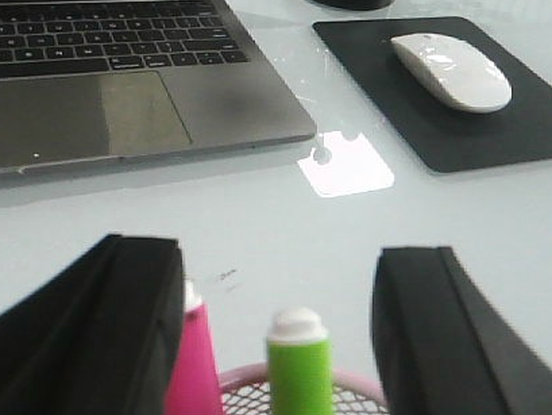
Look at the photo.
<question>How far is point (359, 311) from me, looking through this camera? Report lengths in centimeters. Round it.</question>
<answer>Its depth is about 33 centimeters.</answer>
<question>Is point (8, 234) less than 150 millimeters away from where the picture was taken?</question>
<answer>no</answer>
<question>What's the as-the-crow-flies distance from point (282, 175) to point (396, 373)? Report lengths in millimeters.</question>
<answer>Around 303 millimeters.</answer>
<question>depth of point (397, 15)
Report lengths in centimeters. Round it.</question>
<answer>Point (397, 15) sits about 60 centimeters away.</answer>
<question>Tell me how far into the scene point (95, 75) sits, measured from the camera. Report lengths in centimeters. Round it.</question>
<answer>I'd estimate 43 centimeters.</answer>
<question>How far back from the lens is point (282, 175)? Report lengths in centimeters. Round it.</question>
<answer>40 centimeters or so.</answer>
